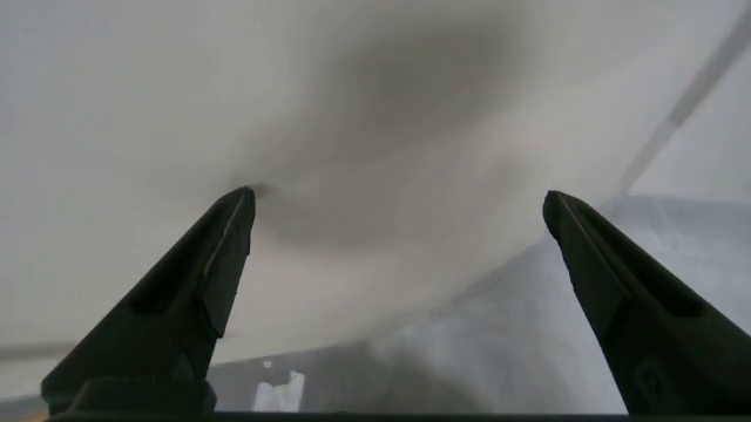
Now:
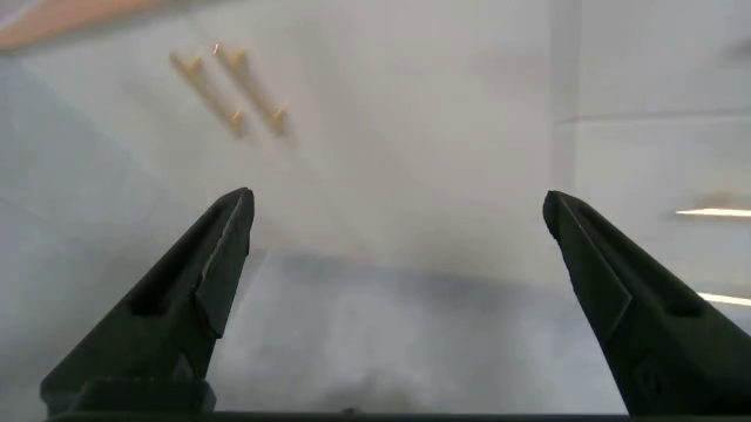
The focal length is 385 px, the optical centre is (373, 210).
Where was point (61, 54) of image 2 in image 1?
out of view
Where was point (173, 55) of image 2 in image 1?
out of view
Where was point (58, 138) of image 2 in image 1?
out of view
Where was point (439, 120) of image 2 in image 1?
out of view
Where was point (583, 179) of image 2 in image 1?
out of view
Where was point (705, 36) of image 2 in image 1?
out of view
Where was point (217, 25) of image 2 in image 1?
out of view
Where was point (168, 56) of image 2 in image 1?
out of view
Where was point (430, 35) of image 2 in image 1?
out of view
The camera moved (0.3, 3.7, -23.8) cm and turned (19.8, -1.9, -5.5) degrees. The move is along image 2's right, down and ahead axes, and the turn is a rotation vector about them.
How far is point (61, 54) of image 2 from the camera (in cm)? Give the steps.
Match in image 1: out of view, so can't triangulate
Depth ~ 55.5 cm
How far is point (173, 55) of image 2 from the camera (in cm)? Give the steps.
Match in image 1: out of view, so can't triangulate
Depth ~ 47.7 cm
